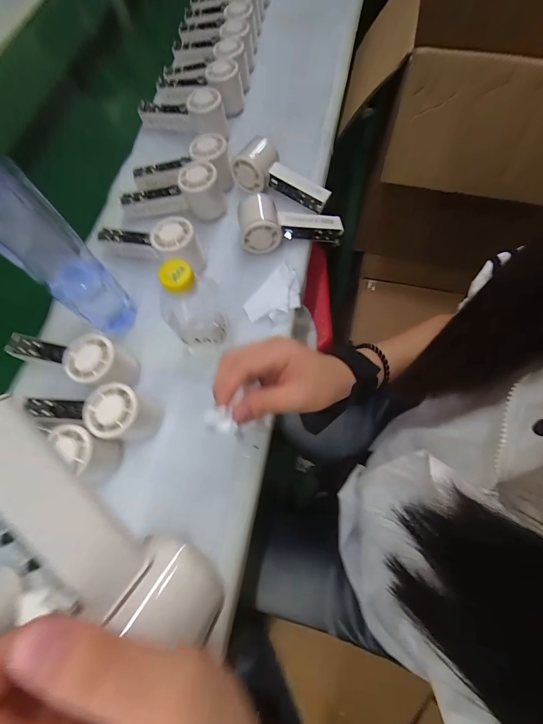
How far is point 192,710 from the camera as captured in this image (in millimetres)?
104

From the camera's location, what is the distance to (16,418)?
0.417ft

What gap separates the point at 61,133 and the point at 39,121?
10.7 centimetres

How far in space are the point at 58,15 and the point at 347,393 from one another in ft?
4.924

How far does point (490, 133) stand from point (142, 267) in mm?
683

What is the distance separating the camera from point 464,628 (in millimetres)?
155

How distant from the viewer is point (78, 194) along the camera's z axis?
151.5 cm

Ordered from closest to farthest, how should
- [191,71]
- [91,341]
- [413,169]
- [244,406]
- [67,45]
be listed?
[244,406] → [91,341] → [191,71] → [413,169] → [67,45]

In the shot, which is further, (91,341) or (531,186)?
(531,186)

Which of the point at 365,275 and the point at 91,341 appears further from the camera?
the point at 365,275

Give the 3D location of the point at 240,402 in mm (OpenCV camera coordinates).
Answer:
(-23, 31, 231)

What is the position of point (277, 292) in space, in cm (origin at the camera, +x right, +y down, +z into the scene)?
(0.8, -9.7, 42.7)

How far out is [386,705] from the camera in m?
0.630

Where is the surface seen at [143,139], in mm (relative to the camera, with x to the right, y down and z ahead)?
(-231, -401, 549)

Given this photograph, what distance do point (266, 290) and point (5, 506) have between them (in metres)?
0.362

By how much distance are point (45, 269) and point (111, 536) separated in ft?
1.033

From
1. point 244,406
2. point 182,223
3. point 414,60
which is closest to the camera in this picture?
point 244,406

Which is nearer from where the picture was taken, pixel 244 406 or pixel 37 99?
pixel 244 406

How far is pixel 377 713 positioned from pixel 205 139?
1102 mm

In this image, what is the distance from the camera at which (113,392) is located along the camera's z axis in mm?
324

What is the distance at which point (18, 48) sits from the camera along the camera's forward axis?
0.991 m

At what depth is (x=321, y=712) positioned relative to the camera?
603 mm

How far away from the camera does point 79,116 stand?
1355 mm
